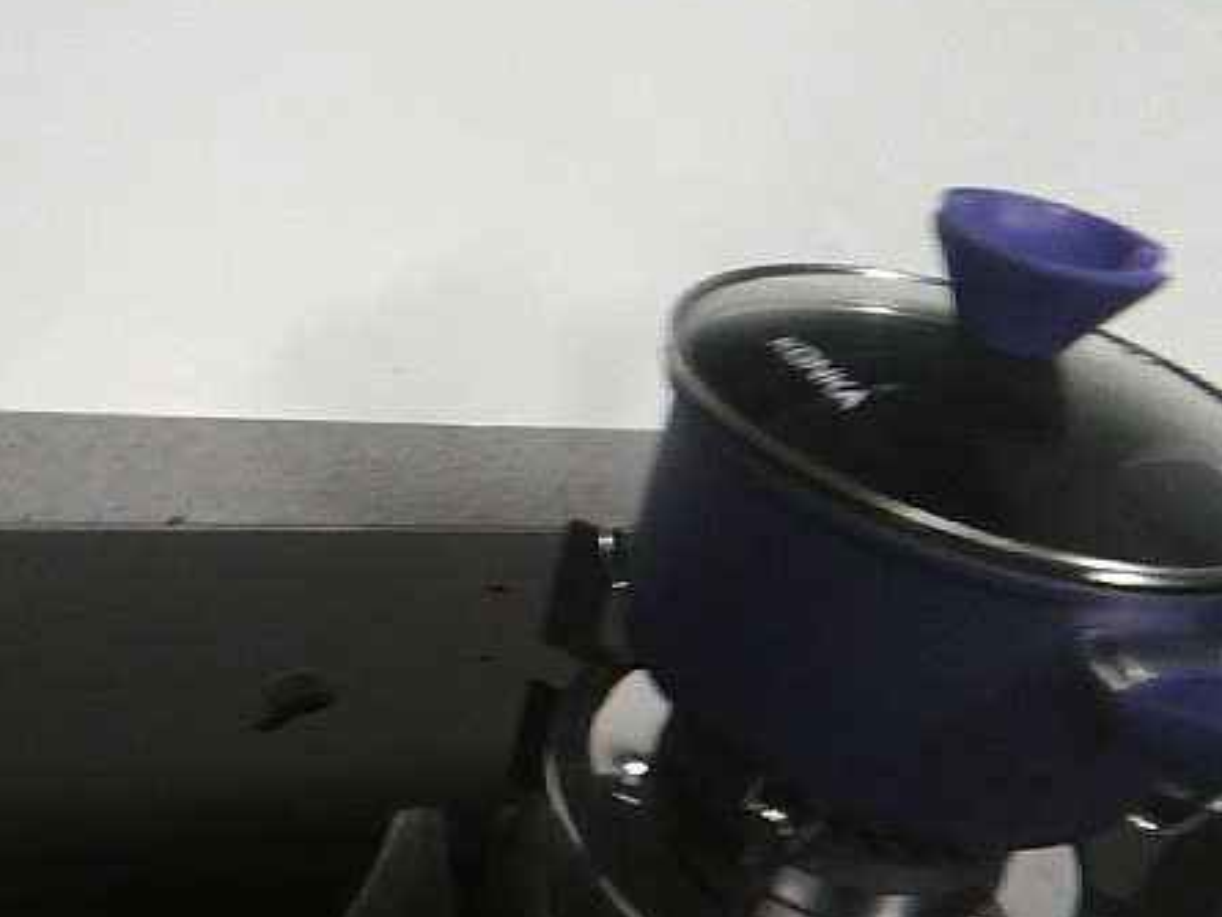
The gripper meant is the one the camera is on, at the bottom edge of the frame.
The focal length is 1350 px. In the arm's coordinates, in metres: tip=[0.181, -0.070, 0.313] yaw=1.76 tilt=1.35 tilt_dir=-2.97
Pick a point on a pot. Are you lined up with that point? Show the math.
Pot: pixel (893, 610)
Going straight down, the gripper lands: below the image
Gap right in the image ≈ 0.102 m
Gap up in the image ≈ 0.162 m
Image right, in the arm's axes = (cos(yaw), sin(yaw)) = (cos(1.76), sin(1.76)) = (-0.188, 0.982)
Image up, in the arm's axes = (-sin(yaw), cos(yaw)) = (-0.982, -0.188)
Move = gap right · image right + gap up · image up = 0.102 · (-0.188, 0.982) + 0.162 · (-0.982, -0.188) = (-0.178, 0.070) m
Target = tip + move = (0.181, -0.070) + (-0.178, 0.070) = (0.003, 0.000) m
Distance to move = √((-0.178)² + 0.070²) = 0.191 m
Lined up (within 0.02 m)? 0.191 ≥ 0.02, so no
